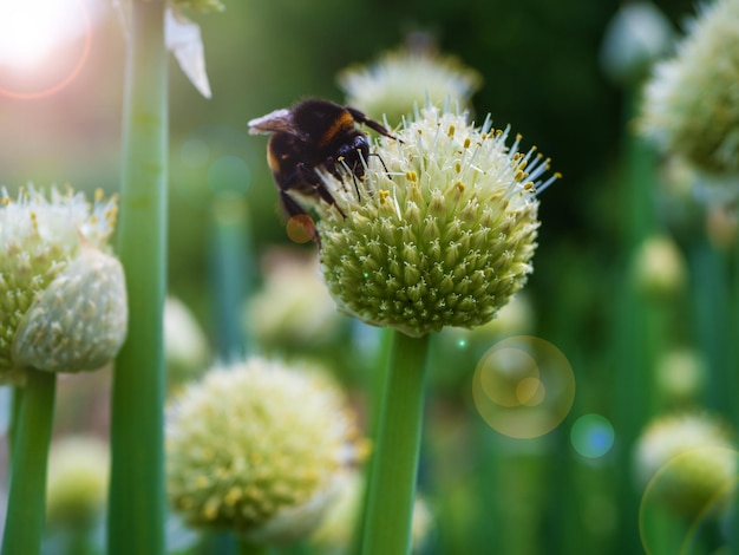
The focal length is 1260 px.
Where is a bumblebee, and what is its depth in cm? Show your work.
Location: (314, 148)
Opposite edges: (270, 168), (375, 122)
Size in pixels = √((375 − 270)² + (168 − 122)²) = 115 px
Physical size ≈ 2.0 cm
Depth = focal length × physical size / size in pixels = 1260 × 2.0 / 115 = 21.9 cm
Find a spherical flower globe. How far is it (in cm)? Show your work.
Location: (435, 226)
Opposite edges: (340, 308), (534, 148)
Size in pixels = √((534 − 340)² + (308 − 148)²) = 251 px
Physical size ≈ 3.9 cm
Depth = focal length × physical size / size in pixels = 1260 × 3.9 / 251 = 19.6 cm
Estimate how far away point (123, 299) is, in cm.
20.3
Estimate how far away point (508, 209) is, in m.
0.196
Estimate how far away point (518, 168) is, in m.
0.197
